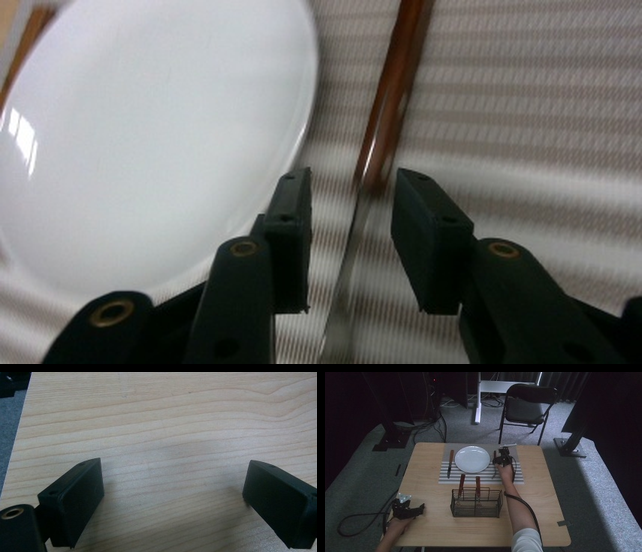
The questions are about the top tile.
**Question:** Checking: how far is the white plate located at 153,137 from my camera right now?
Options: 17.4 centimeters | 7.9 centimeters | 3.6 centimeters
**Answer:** 17.4 centimeters

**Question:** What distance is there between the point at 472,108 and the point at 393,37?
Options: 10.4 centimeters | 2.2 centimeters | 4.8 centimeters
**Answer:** 4.8 centimeters

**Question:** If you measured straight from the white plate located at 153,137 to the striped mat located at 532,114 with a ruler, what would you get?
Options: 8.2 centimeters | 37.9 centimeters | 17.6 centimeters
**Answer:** 17.6 centimeters

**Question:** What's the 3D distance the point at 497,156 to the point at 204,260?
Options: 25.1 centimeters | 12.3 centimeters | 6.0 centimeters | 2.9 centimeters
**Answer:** 12.3 centimeters

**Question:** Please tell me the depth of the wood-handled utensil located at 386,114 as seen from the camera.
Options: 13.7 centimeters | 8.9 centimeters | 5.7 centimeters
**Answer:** 13.7 centimeters

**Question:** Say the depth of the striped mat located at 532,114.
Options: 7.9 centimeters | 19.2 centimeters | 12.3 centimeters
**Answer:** 12.3 centimeters

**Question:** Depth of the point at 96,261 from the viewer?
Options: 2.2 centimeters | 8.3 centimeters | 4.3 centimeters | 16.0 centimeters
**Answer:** 16.0 centimeters

